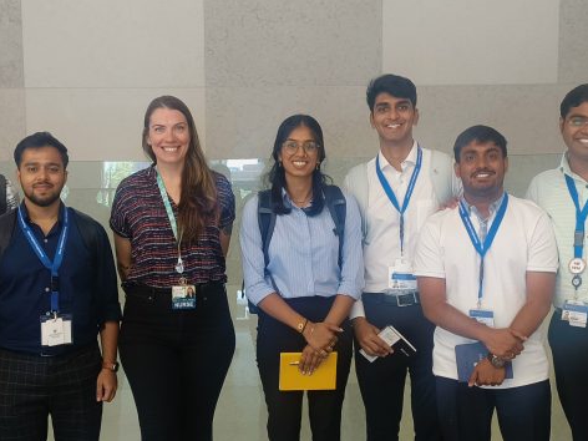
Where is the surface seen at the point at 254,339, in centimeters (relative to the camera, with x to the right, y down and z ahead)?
(-18, 56, 410)

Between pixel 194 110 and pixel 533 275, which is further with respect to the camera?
pixel 194 110

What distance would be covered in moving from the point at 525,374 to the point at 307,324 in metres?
0.85

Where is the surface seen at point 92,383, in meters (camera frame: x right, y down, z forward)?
(-0.80, 0.65, 3.47)

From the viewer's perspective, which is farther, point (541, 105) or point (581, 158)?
point (541, 105)

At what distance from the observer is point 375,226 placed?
3.71m

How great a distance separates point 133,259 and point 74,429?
2.37ft

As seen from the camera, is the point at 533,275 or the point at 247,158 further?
the point at 247,158

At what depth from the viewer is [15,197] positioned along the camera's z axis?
364 cm

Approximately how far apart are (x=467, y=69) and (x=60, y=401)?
11.0ft

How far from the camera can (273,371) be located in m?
3.58

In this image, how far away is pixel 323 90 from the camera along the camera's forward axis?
216 inches

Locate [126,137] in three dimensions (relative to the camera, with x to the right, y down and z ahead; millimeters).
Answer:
(-1028, -504, 5425)

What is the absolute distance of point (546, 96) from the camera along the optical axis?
5615 millimetres

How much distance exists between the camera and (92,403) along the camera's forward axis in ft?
11.4

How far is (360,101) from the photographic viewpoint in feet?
18.1

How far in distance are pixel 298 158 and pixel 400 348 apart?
89 centimetres

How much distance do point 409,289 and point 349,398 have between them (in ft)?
2.34

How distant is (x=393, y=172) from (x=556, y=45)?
2365 millimetres

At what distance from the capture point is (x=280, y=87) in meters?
5.46

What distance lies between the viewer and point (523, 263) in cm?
338
